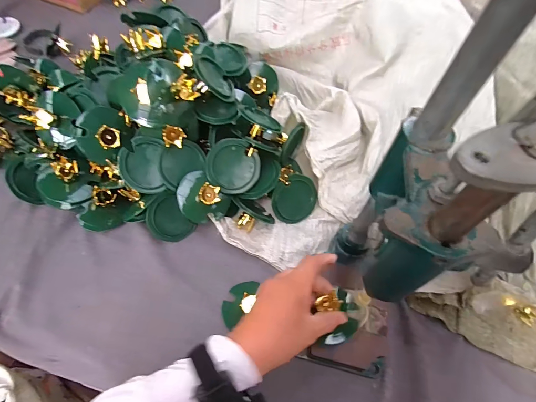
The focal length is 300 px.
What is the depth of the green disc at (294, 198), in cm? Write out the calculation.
Edges: (294, 172), (294, 223)
Physical span ≈ 8.1 cm
Span in pixels = 223 − 172 = 51 px
Depth = focal length × physical span ÷ span in pixels = 300 × 8.1 ÷ 51 = 47.6 cm
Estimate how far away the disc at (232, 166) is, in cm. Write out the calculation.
Edges: (232, 138), (232, 195)
Physical span ≈ 8.2 cm
Span in pixels = 195 − 138 = 57 px
Depth = focal length × physical span ÷ span in pixels = 300 × 8.2 ÷ 57 = 43.2 cm
